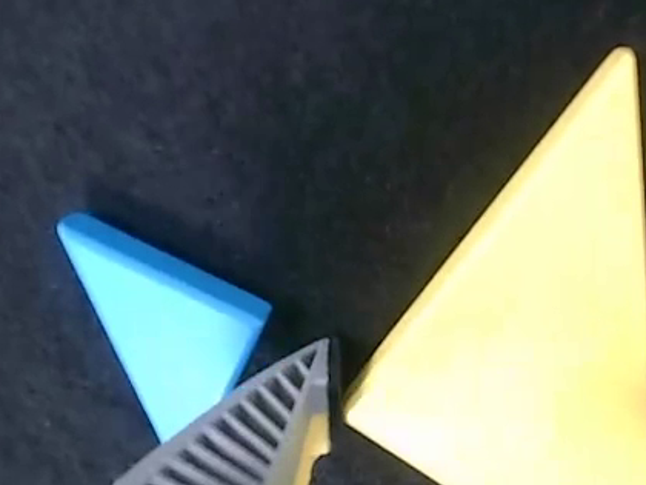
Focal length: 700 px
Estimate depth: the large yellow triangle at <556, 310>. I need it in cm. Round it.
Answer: It's roughly 11 centimeters from the lens.
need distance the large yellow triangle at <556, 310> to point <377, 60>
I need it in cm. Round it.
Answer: I get 5 centimeters.
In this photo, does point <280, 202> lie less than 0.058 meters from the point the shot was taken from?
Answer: Nope
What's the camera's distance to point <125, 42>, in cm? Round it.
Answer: The camera is 11 centimeters from point <125, 42>.
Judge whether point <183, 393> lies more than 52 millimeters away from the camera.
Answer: Yep
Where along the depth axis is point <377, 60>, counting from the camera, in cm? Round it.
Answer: The camera is 10 centimeters from point <377, 60>.
